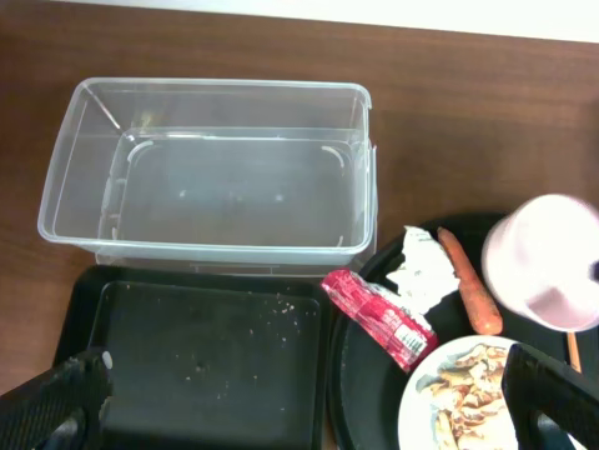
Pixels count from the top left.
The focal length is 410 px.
Query: The spot at (110, 101): less than 30 inches from camera? Yes or no?
Result: Yes
Query: Could you estimate how far the spot at (236, 85) is from the camera? Roughly is fine. Don't use digits.
Result: Eighteen inches
Query: What is the Euclidean distance between the spot at (441, 168) and the spot at (110, 101)? Roughly is fine. Don't use digits.
Result: Sixteen inches
Query: What's the additional depth of the spot at (101, 41) compared with the spot at (441, 168)? Roughly is fine. Don't use digits.
Result: Four inches
Query: distance from the spot at (236, 85) to the spot at (70, 225)? Roughly is fine. Don't use digits.
Result: Nine inches
Query: Out of the spot at (70, 225) and the spot at (174, 175), which one is the farther away?
Result: The spot at (174, 175)
Query: I'd like the distance from the camera to the spot at (217, 158). Roughly is fine. Don't use digits.
Result: Twenty inches
